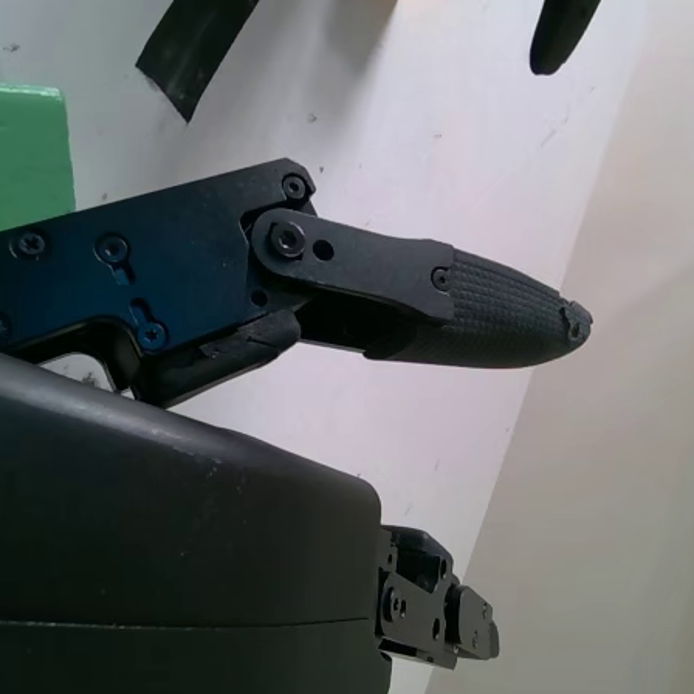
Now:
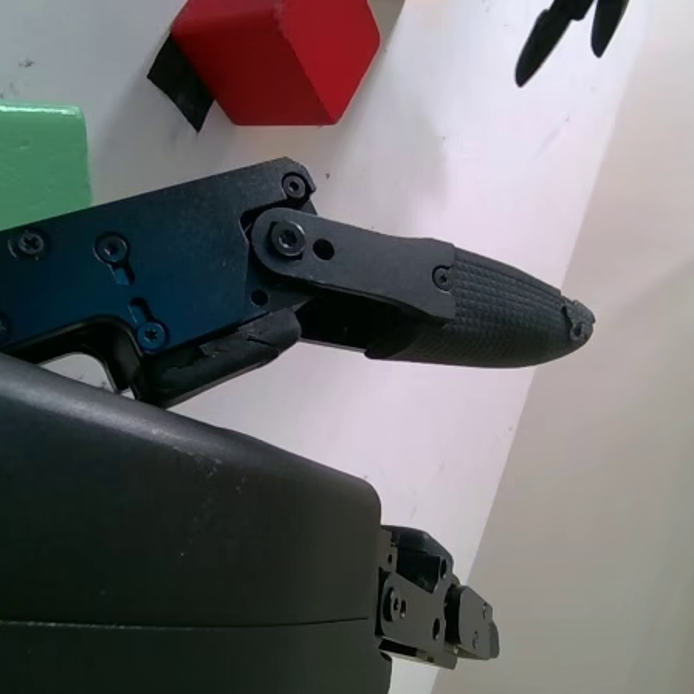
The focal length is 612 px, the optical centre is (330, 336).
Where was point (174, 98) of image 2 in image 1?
[163, 87]
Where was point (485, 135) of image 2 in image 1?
[482, 132]
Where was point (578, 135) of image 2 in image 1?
[577, 134]
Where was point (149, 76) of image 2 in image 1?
[137, 64]
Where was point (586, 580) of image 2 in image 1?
[583, 581]
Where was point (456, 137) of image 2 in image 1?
[452, 133]
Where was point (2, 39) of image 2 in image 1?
out of view
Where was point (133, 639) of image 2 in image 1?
on the gripper
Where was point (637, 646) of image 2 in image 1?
[634, 648]
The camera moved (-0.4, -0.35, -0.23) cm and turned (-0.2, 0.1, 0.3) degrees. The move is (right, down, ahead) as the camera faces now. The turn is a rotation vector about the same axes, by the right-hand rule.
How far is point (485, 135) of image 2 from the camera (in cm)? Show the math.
Match in image 1: (482, 132)
Lens distortion: small
With the camera's turn undone = (482, 132) rotated by (0.2, -0.1, -0.3) degrees = (480, 129)
Parallax in y = 129 − 135 = -6 px, too small to triangulate
Depth ≈ 44.3 cm
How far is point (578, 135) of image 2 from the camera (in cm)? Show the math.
Match in image 1: (577, 134)
Lens distortion: small
With the camera's turn undone = (577, 134) rotated by (0.2, -0.1, -0.3) degrees = (575, 130)
Parallax in y = 130 − 135 = -5 px, too small to triangulate
Depth ≈ 62.8 cm
